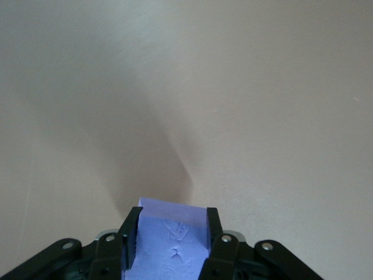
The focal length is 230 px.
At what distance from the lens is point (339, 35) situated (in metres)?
0.23

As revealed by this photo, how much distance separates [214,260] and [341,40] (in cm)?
25.8

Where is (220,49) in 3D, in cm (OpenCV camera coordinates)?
(3.3, -9.7, 23.3)

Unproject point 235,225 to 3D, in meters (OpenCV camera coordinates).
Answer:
(0.050, 0.088, 0.240)

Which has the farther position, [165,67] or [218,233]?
[165,67]

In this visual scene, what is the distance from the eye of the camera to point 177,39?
233mm

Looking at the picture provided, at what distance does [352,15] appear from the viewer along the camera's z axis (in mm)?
233

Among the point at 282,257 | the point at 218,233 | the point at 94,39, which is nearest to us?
the point at 282,257

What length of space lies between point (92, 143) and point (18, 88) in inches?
3.77

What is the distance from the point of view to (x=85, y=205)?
23.8cm

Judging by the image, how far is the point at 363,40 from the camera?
0.23 metres

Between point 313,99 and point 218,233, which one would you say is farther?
point 313,99

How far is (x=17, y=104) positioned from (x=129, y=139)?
0.402ft

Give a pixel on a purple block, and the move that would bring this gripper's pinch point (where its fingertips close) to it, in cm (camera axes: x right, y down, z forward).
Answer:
(169, 241), offset (0.0, -0.5, -3.3)

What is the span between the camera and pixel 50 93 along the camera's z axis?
0.766 ft

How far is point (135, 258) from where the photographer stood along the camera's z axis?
13.4cm

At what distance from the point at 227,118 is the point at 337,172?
132mm

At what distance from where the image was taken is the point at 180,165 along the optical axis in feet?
0.78
